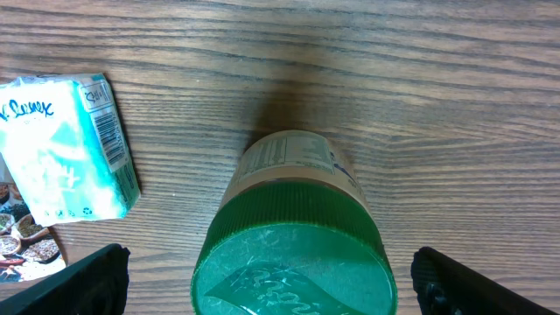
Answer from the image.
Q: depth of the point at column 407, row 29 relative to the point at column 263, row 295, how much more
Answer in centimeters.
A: Roughly 5.0 centimetres
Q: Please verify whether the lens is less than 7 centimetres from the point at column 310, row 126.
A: Nope
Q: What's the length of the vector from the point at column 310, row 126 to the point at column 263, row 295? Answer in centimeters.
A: Roughly 9.3 centimetres
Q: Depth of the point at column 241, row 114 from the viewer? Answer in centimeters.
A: Roughly 15.2 centimetres
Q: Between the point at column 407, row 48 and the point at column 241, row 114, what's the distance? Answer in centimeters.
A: Roughly 8.8 centimetres
